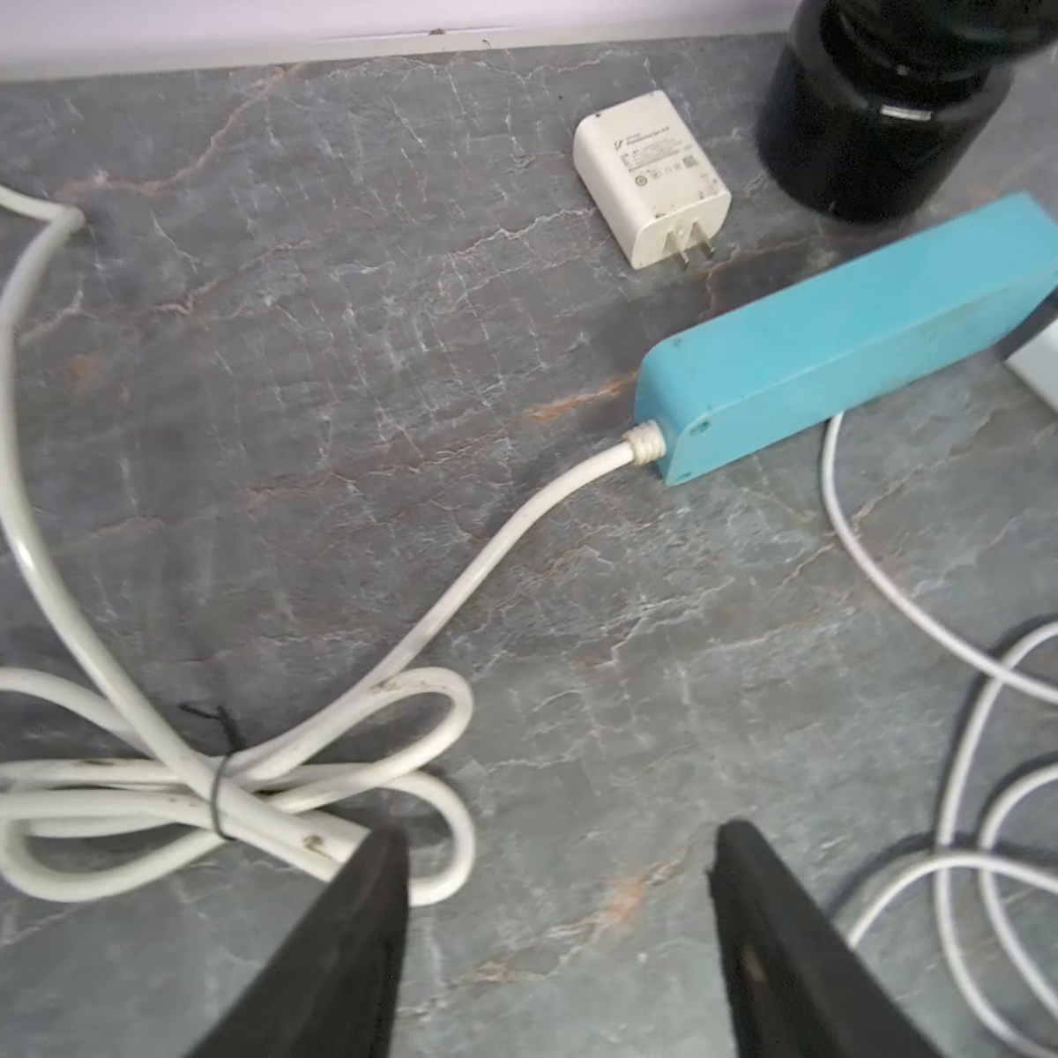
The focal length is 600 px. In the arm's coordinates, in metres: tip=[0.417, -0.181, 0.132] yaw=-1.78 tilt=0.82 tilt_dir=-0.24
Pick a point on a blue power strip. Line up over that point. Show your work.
Blue power strip: at (746, 380)
Where the gripper would land: (539, 803)
Offset right in the image ~ 0.064 m
Offset up in the image ~ 0.120 m
Image right, in the arm's axes = (cos(yaw), sin(yaw)) = (cos(-1.78), sin(-1.78)) = (-0.208, -0.978)
Image up, in the arm's axes = (-sin(yaw), cos(yaw)) = (0.978, -0.208)
Move = offset right * image right + offset up * image up = 0.064 * (-0.208, -0.978) + 0.120 * (0.978, -0.208) = (0.104, -0.088) m
Goal = tip + move = (0.417, -0.181) + (0.104, -0.088) = (0.521, -0.269) m
Length of the move = sqrt(0.104**2 + (-0.088)**2) = 0.136 m
Lined up already (within 0.02 m)? 0.136 >= 0.02, so no
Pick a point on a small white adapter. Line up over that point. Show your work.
Small white adapter: at (645, 170)
Where the gripper would land: (539, 803)
Offset right in the image ~ 0.043 m
Offset up in the image ~ 0.231 m
Image right, in the arm's axes = (cos(yaw), sin(yaw)) = (cos(-1.78), sin(-1.78)) = (-0.208, -0.978)
Image up, in the arm's axes = (-sin(yaw), cos(yaw)) = (0.978, -0.208)
Move = offset right * image right + offset up * image up = 0.043 * (-0.208, -0.978) + 0.231 * (0.978, -0.208) = (0.217, -0.090) m
Goal = tip + move = (0.417, -0.181) + (0.217, -0.090) = (0.634, -0.271) m
Length of the move = sqrt(0.217**2 + (-0.090)**2) = 0.235 m
Lined up already (within 0.02 m)? 0.235 >= 0.02, so no
